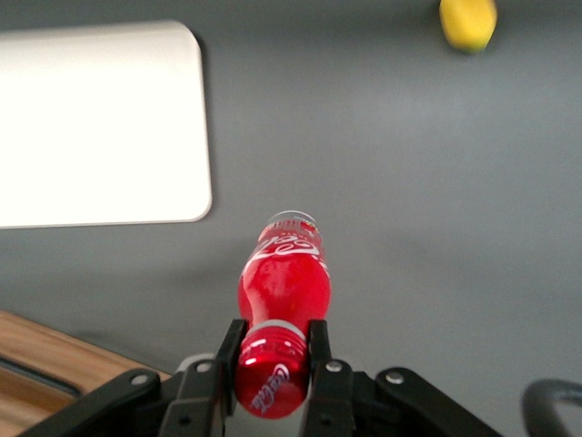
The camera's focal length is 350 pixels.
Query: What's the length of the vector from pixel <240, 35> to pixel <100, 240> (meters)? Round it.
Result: approx. 0.36 m
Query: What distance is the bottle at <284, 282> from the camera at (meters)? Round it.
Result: approx. 0.17 m
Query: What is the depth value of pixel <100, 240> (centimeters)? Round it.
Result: approx. 53 cm
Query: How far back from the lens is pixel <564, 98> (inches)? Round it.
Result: approx. 18 in
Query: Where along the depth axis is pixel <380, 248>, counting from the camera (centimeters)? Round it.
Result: approx. 51 cm
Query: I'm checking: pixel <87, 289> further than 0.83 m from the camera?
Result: no
